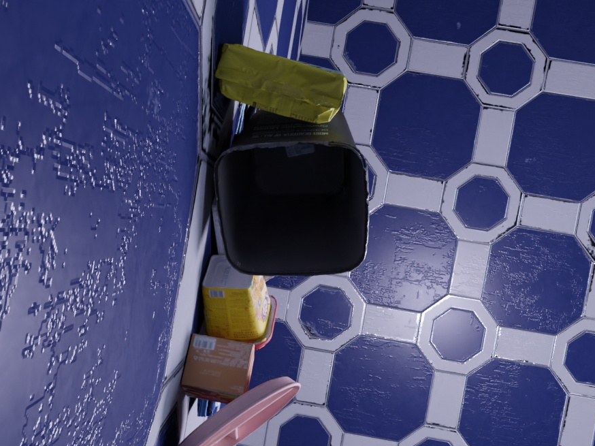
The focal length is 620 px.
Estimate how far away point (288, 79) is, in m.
0.80
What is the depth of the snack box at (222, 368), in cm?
92.9
